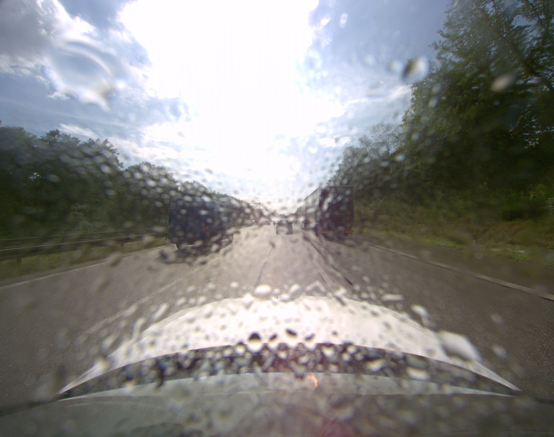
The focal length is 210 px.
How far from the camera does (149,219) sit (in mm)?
54782

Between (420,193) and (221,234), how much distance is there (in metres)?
22.5

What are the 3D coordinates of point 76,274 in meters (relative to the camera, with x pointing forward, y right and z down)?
(5.91, -5.84, 1.60)

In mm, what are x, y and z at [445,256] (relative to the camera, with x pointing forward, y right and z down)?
(7945, 6326, 1484)

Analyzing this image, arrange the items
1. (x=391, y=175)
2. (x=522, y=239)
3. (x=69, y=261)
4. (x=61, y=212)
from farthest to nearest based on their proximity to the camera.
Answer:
(x=61, y=212), (x=391, y=175), (x=522, y=239), (x=69, y=261)

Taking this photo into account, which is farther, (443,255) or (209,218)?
(209,218)

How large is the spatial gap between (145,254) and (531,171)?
22.9 meters

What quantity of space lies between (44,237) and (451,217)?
41.6m

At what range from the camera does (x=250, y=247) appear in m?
10.9

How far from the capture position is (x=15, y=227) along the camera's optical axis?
25.7 metres

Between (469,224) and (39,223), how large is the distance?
48.0m

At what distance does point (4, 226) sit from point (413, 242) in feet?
142

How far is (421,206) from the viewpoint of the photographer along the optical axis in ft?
64.5

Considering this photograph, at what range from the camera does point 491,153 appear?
15.2 metres

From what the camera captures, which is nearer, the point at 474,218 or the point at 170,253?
the point at 170,253

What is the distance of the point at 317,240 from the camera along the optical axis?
15049mm

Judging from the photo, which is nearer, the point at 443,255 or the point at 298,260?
the point at 298,260

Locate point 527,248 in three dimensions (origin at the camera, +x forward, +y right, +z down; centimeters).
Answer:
(929, 1107, 136)

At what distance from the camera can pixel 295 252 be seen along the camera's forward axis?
925 centimetres

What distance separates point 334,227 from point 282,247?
5.84 metres

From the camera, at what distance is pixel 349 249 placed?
10052mm

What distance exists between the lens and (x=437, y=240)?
44.7 ft

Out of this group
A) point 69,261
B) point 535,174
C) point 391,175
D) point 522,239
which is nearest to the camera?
point 69,261
